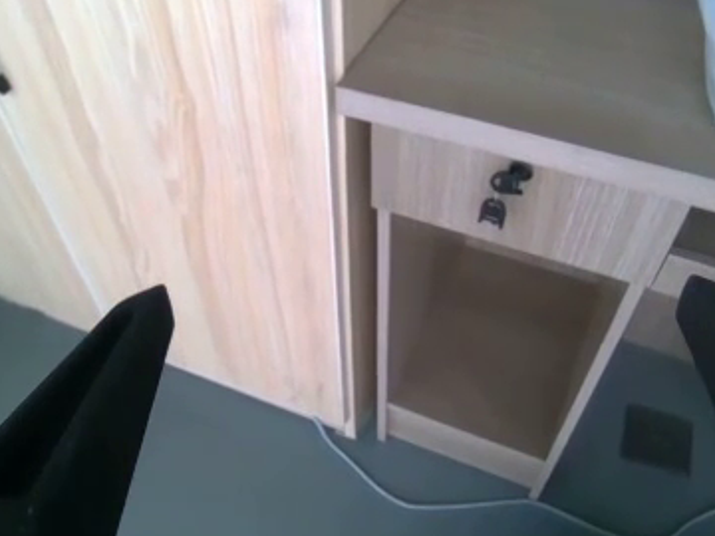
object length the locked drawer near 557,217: 28.7 cm
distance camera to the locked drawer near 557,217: 62.1 cm
